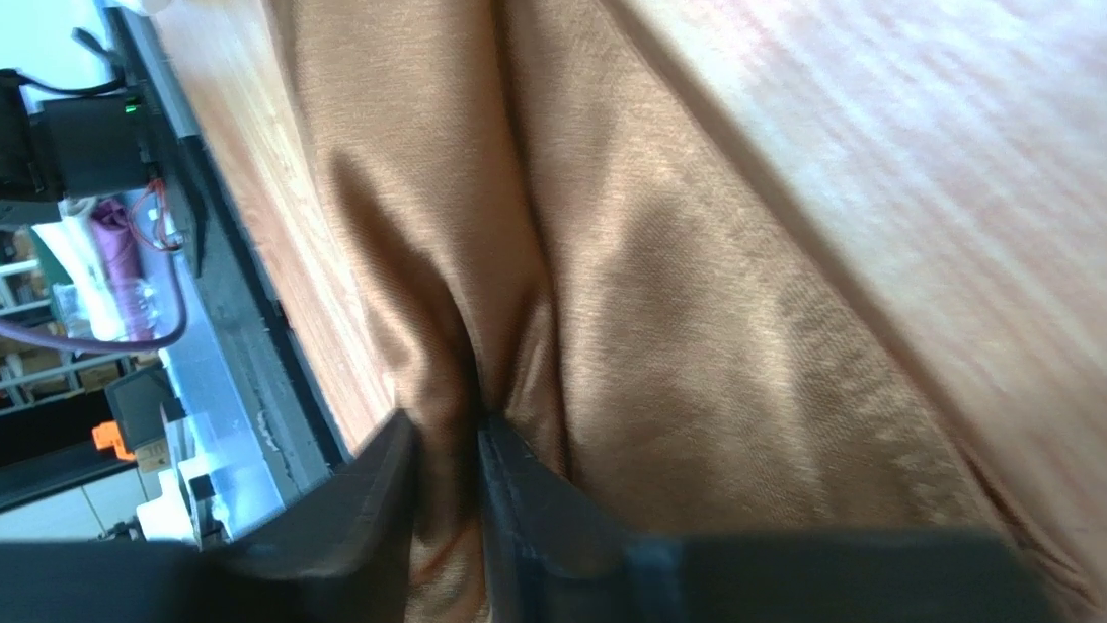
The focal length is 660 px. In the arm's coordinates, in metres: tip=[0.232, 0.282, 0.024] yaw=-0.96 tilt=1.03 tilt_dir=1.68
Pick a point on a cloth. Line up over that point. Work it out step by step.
Cloth: at (602, 302)
Where the gripper would land: (490, 405)
Gap right in the picture ≈ 0.034 m
Gap up in the picture ≈ 0.038 m
Picture right, in the arm's axes = (cos(yaw), sin(yaw)) = (cos(-0.96), sin(-0.96)) = (0.574, -0.819)
Picture up, in the arm's axes = (-sin(yaw), cos(yaw)) = (0.819, 0.574)
Move = gap right · picture right + gap up · picture up = 0.034 · (0.574, -0.819) + 0.038 · (0.819, 0.574) = (0.051, -0.006) m
New position = tip + move = (0.232, 0.282) + (0.051, -0.006) = (0.283, 0.276) m
Distance to move = √(0.051² + (-0.006)²) = 0.051 m
Already lined up (within 0.02 m)? 0.051 ≥ 0.02, so no
